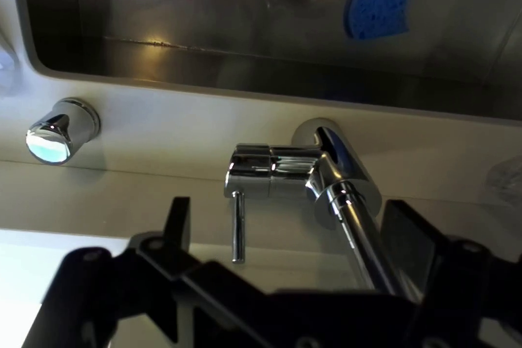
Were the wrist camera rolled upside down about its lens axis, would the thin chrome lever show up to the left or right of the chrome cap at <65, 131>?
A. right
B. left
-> B
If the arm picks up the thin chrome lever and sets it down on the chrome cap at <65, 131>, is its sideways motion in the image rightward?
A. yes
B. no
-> B
